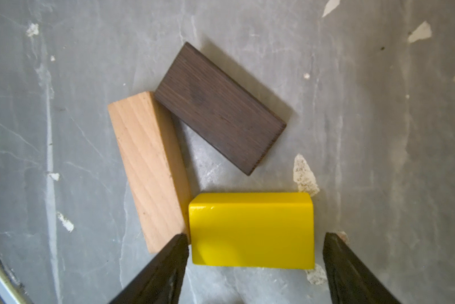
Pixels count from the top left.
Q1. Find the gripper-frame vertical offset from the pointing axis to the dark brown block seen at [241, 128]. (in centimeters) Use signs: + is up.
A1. 5.1

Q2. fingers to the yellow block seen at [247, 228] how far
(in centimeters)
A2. 1.1

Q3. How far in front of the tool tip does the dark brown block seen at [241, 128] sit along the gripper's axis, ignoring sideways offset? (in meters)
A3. 0.016

